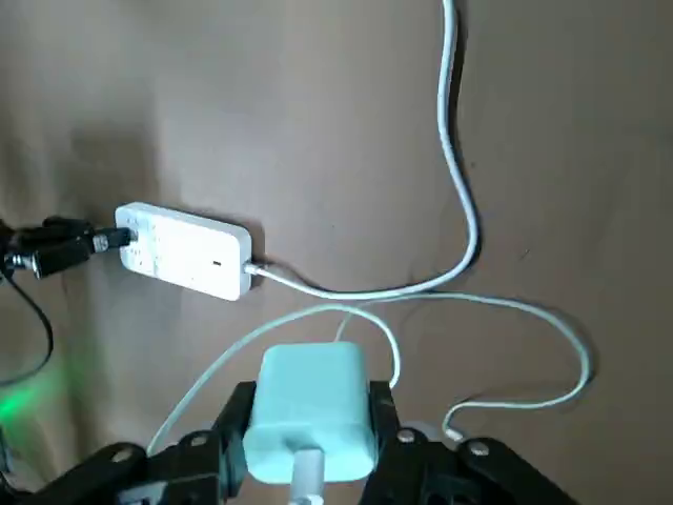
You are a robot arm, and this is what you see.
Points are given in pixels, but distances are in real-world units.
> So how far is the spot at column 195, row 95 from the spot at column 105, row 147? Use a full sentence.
A straight line from the spot at column 195, row 95 to the spot at column 105, row 147 would be 6.2 in long.
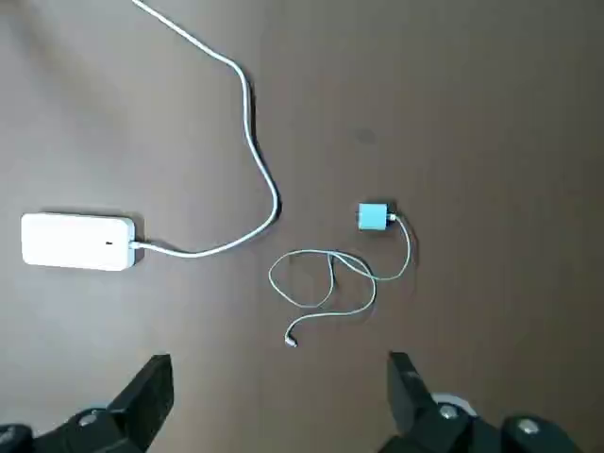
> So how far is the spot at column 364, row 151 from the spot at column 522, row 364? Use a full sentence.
A straight line from the spot at column 364, row 151 to the spot at column 522, row 364 would be 18.3 in long.
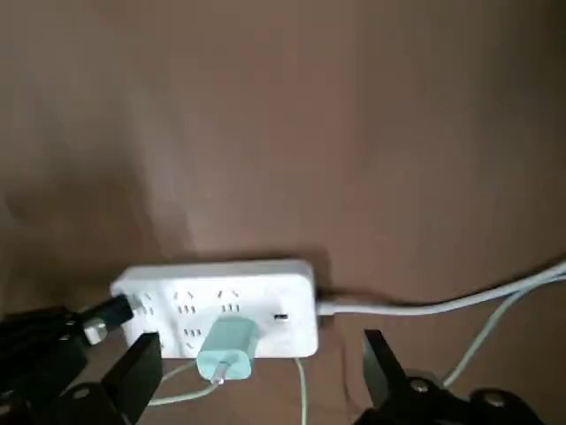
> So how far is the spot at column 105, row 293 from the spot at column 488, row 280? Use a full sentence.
A straight line from the spot at column 105, row 293 to the spot at column 488, row 280 would be 14.3 in long.
